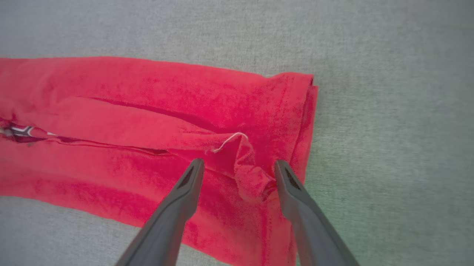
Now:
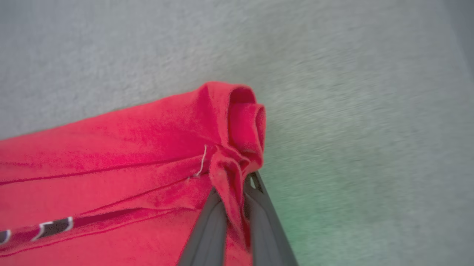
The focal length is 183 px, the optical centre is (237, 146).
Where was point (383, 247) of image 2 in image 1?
out of view
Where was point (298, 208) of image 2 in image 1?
[414, 194]
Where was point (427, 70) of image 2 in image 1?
out of view
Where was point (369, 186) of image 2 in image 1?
out of view
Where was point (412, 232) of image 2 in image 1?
out of view
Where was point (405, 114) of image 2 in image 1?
out of view
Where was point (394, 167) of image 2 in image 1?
out of view
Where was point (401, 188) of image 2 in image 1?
out of view
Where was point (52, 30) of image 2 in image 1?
out of view
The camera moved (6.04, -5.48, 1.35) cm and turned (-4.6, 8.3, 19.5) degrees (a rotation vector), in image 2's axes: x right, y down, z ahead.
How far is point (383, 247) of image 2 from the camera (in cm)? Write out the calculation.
In image 1: out of view, so can't triangulate
Estimated depth ≈ 11.2 cm
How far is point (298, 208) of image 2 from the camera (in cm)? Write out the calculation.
In image 1: (414, 194)
Lens distortion: too large to triangulate
Estimated depth ≈ 11.6 cm
